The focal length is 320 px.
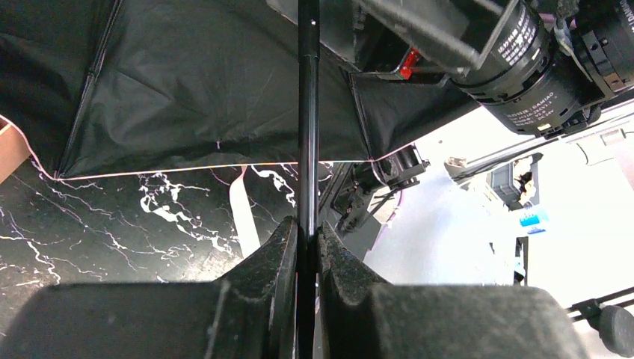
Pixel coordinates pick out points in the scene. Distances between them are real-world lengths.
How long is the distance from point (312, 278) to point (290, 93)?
53.3cm

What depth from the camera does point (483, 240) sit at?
83.5 cm

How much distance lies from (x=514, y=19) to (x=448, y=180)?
2.294 ft

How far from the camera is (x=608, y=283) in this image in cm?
197.9

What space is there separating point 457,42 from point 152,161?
40.2 centimetres

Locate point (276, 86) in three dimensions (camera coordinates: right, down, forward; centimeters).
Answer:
(-6.4, -17.7, 59.5)

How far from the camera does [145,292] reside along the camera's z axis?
33mm

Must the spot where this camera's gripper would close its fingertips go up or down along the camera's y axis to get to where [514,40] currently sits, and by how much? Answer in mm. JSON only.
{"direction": "up", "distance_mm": 99}

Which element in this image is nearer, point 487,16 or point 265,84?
point 487,16

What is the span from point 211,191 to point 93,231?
151mm

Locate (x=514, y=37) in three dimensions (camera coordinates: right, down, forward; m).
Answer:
(0.116, -0.083, 0.182)

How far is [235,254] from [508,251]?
0.795 metres

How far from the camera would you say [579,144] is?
679mm

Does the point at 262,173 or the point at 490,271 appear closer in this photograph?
the point at 262,173

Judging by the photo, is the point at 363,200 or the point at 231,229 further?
the point at 363,200

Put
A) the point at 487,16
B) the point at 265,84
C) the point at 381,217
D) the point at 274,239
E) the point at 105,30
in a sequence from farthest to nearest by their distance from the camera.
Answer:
the point at 381,217
the point at 265,84
the point at 105,30
the point at 487,16
the point at 274,239

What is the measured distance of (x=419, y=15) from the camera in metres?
0.134

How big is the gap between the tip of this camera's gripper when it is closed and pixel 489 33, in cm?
11.4

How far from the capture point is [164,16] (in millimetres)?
462

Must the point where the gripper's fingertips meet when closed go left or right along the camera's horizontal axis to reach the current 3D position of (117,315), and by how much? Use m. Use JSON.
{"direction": "left", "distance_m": 0.017}

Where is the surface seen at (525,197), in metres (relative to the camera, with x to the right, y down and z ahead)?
(1.634, 0.116, 2.443)

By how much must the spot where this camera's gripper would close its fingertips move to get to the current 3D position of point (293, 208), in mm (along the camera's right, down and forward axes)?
(-27, 25, 386)

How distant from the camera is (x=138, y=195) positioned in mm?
408

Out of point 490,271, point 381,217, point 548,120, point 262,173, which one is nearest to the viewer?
point 548,120

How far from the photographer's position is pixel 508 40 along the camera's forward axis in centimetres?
18.2

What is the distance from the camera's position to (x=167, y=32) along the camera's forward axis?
48.1 cm

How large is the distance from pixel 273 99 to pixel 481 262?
25.13 inches
